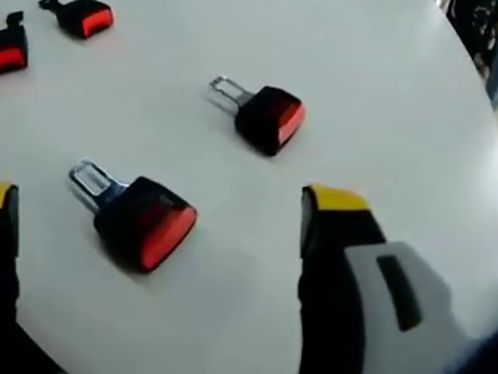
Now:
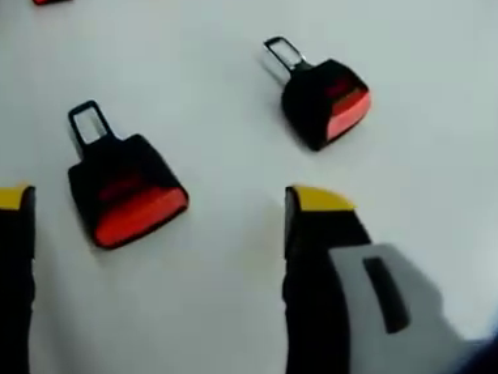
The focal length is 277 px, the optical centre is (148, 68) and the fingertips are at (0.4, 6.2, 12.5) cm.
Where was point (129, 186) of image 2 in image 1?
[155, 214]
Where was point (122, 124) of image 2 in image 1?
[115, 173]
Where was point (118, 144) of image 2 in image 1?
[125, 188]
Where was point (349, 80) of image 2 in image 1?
[285, 99]
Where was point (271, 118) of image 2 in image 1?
[230, 141]
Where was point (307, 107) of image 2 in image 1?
[258, 126]
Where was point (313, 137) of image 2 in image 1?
[268, 147]
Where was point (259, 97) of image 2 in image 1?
[215, 126]
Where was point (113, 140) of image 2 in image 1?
[118, 187]
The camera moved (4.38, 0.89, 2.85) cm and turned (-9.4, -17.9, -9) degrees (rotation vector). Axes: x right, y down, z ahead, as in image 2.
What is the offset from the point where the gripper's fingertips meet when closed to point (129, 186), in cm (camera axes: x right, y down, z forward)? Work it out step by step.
In image 1: (155, 214)
Lens distortion: significant, but it mostly cancels in the depth
Corrected for the turn = (155, 214) rotated by (9.4, 17.9, 9) degrees = (222, 171)
Parallax in x = 222 − 129 = 93 px
Pixels from centre = 222 − 148 = 74 px
Depth = (focal length × move right − pixels from centre × move ahead) ÷ parallax = (277 × 4.38 − 74 × 2.85) ÷ 93 = (1213.26 − 210.9) ÷ 93 = 1002.36 ÷ 93 = 10.8 cm
Right of the camera ≈ -0.8 cm
Down from the camera ≈ 4.9 cm
Offset = (right, down, depth) − fingertips = (-0.8, 4.9, 10.8) − (0.4, 6.2, 12.5) = (-1.2, -1.3, -1.7) cm
Between the fingers? maybe
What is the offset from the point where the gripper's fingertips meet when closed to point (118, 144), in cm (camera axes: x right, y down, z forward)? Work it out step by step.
In image 1: (125, 188)
Lens distortion: small
Corrected for the turn = (125, 188) rotated by (9.4, 17.9, 9) degrees = (197, 140)
Parallax in x = 197 − 118 = 79 px
Pixels from centre = 197 − 148 = 49 px
Depth = (focal length × move right − pixels from centre × move ahead) ÷ parallax = (277 × 4.38 − 49 × 2.85) ÷ 79 = (1213.26 − 139.65) ÷ 79 = 1073.61 ÷ 79 = 13.6 cm
Right of the camera = (x − centre x) × depth ÷ focal length = (118 − 148) × 13.6 ÷ 277 = -1.5 cm
Down from the camera = (y − centre y) × depth ÷ focal length = (144 − 68) × 13.6 ÷ 277 = 3.7 cm
Offset = (right, down, depth) − fingertips = (-1.5, 3.7, 13.6) − (0.4, 6.2, 12.5) = (-1.9, -2.5, 1.1) cm
Between the fingers? no
